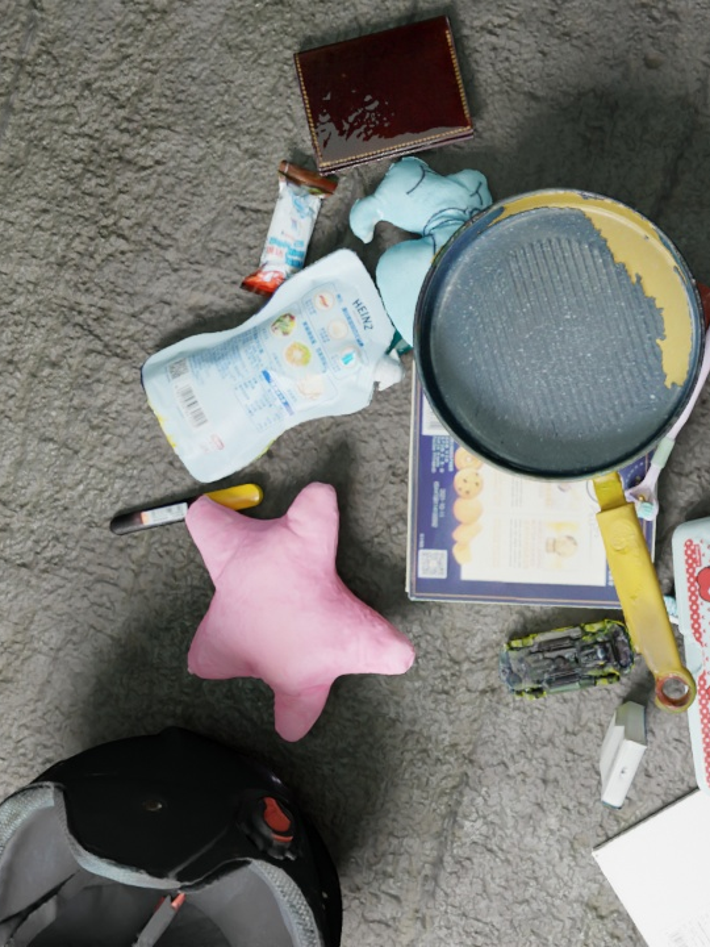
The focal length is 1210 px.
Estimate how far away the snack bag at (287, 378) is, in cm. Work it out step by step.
Endpoints: (162, 432), (384, 308)
Actual size ≈ 19.0 cm
Size in pixels = √((384 - 162)² + (432 - 308)²) = 254 px
Distance from the camera = focal length × actual size / size in pixels = 1210 × 19.0 / 254 = 90.5 cm
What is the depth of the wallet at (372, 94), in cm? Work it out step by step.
Endpoints: (305, 112), (460, 74)
Actual size ≈ 12.0 cm
Size in pixels = √((460 - 305)² + (112 - 74)²) = 160 px
Distance from the camera = focal length × actual size / size in pixels = 1210 × 12.0 / 160 = 90.8 cm
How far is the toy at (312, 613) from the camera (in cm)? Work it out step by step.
Endpoints: (304, 487), (302, 738)
Actual size ≈ 18.7 cm
Size in pixels = √((304 - 302)² + (738 - 487)²) = 251 px
Distance from the camera = focal length × actual size / size in pixels = 1210 × 18.7 / 251 = 90.1 cm
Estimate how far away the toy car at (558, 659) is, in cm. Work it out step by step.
Endpoints: (500, 673), (631, 646)
Actual size ≈ 10.1 cm
Size in pixels = √((631 - 500)² + (673 - 646)²) = 134 px
Distance from the camera = focal length × actual size / size in pixels = 1210 × 10.1 / 134 = 91.2 cm
